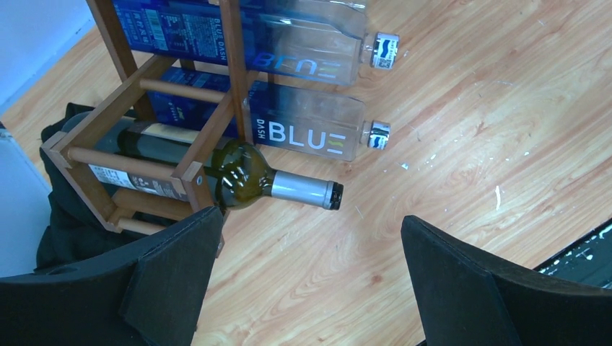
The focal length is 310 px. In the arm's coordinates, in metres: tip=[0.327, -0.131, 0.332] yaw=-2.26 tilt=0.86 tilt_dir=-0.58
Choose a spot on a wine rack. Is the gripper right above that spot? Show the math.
Wine rack: pixel (71, 151)
Going straight down, the gripper lands at: (332, 193)
Gap right in the image ≈ -0.209 m
Gap up in the image ≈ 0.033 m
Image right, in the arm's axes = (cos(yaw), sin(yaw)) = (cos(-2.26), sin(-2.26)) = (-0.636, -0.772)
Image up, in the arm's axes = (-sin(yaw), cos(yaw)) = (0.772, -0.636)
Move = gap right × image right + gap up × image up = -0.209 × (-0.636, -0.772) + 0.033 × (0.772, -0.636) = (0.158, 0.140) m
Target = tip + move = (0.327, -0.131) + (0.158, 0.140) = (0.485, 0.009) m
Distance to move = √(0.158² + 0.140²) = 0.211 m
Lined up (within 0.02 m)? 0.211 ≥ 0.02, so no
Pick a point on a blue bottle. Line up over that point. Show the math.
Blue bottle: pixel (309, 42)
Going straight down, the gripper lands at: (332, 193)
Gap right in the image ≈ -0.024 m
Gap up in the image ≈ 0.141 m
Image right, in the arm's axes = (cos(yaw), sin(yaw)) = (cos(-2.26), sin(-2.26)) = (-0.636, -0.772)
Image up, in the arm's axes = (-sin(yaw), cos(yaw)) = (0.772, -0.636)
Move = gap right × image right + gap up × image up = -0.024 × (-0.636, -0.772) + 0.141 × (0.772, -0.636) = (0.124, -0.071) m
Target = tip + move = (0.327, -0.131) + (0.124, -0.071) = (0.451, -0.202) m
Distance to move = √(0.124² + (-0.071)²) = 0.143 m
Already lined up (within 0.02 m)? 0.143 ≥ 0.02, so no
